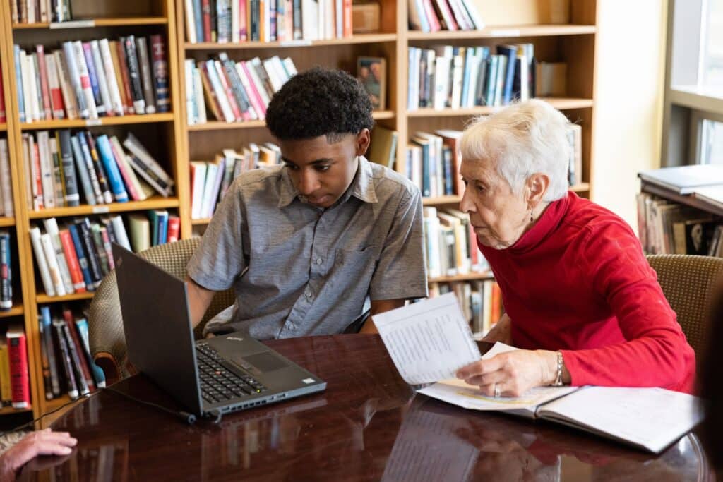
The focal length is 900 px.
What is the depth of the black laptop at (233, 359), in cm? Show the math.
Edges: (112, 243), (321, 392)
True size ~ 44.1 cm
Size in the image = sqrt((321 - 112)**2 + (392 - 243)**2) = 257 px
Depth = focal length * true size / size in the image = 900 * 44.1 / 257 = 154.4 cm
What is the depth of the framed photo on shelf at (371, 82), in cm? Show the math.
Edges: (374, 57), (374, 110)
True size ~ 20.5 cm
Size in the image = 110 - 57 = 53 px
Depth = focal length * true size / size in the image = 900 * 20.5 / 53 = 348.1 cm
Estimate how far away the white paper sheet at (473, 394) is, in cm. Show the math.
Edges: (416, 391), (577, 387)
True size ~ 26.6 cm
Size in the image = sqrt((577 - 416)**2 + (391 - 387)**2) = 161 px
Depth = focal length * true size / size in the image = 900 * 26.6 / 161 = 148.7 cm
